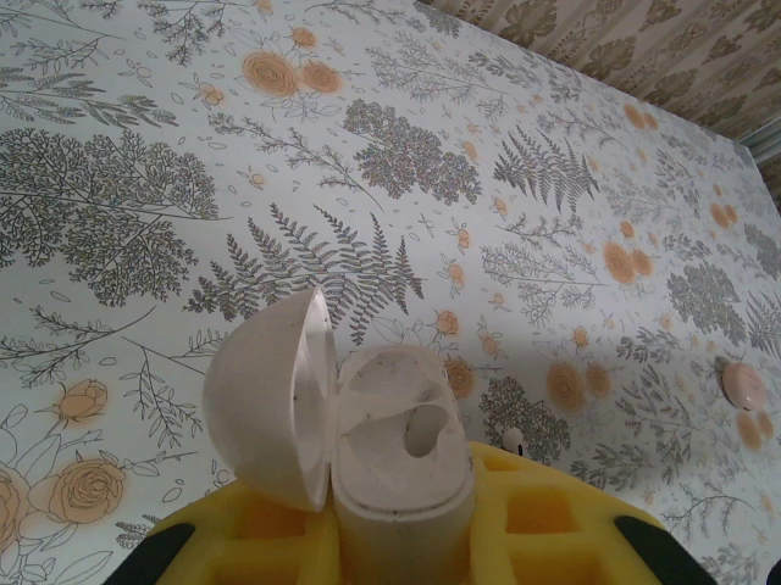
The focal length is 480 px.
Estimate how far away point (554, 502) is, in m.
0.07
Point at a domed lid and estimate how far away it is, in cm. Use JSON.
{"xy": [271, 408], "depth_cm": 6.0}
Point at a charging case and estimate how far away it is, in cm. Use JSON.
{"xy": [403, 469], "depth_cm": 6.6}
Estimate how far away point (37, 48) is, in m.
0.27
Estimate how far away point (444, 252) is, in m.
0.37
